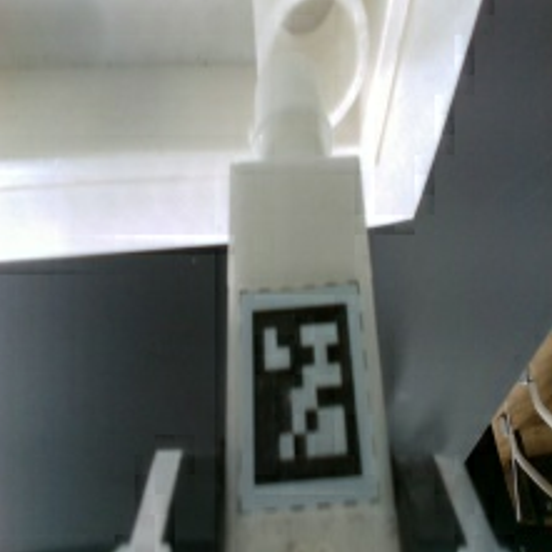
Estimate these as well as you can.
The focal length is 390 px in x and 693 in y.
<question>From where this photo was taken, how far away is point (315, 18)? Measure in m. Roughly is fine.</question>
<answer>0.13 m</answer>
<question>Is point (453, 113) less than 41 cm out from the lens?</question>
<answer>Yes</answer>
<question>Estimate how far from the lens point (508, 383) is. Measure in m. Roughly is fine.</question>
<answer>0.31 m</answer>
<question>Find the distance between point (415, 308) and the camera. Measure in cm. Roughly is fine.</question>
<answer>24 cm</answer>
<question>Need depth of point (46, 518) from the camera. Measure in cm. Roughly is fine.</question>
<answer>33 cm</answer>
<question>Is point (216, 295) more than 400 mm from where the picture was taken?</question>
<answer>No</answer>
